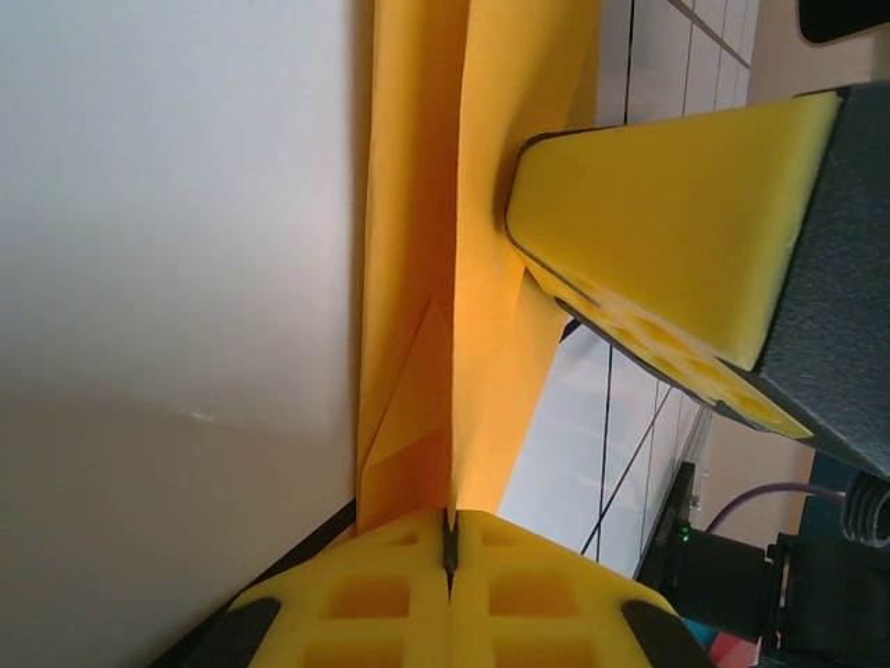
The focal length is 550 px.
| vertical error from the gripper axis to the orange-yellow paper sheet at pixel 474,75, wrist view | 7.1 cm up. |
| the orange-yellow paper sheet at pixel 474,75 lateral offset relative to the gripper | 0.3 cm to the right. |
